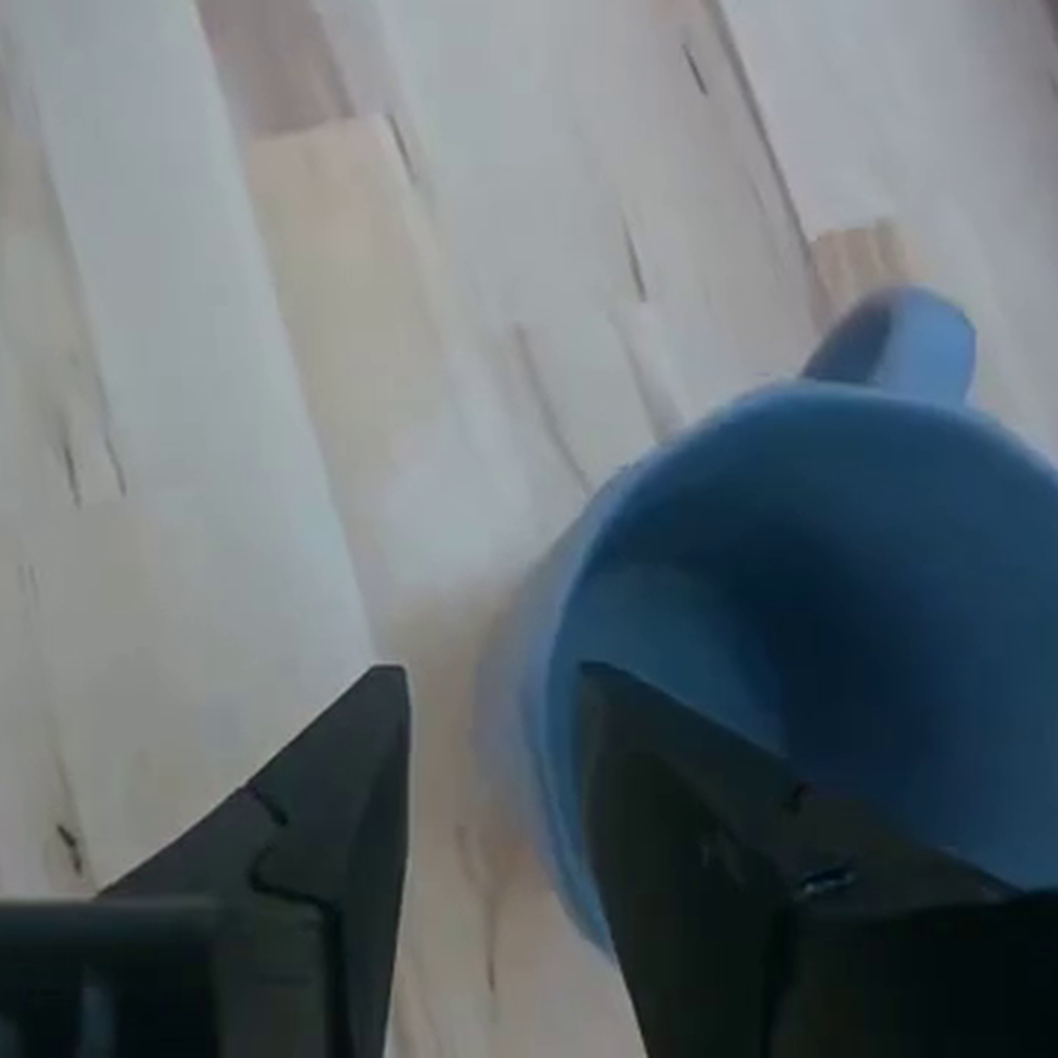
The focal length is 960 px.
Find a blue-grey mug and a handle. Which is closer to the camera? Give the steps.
Blue-grey mug: pixel (847, 574), depth ≈ 16.7 cm
Handle: pixel (900, 348), depth ≈ 13.9 cm
Compare the depths: 13.9 < 16.7
Answer: handle
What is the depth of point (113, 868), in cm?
20.0
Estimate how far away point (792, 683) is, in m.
0.199
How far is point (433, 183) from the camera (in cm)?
23.2
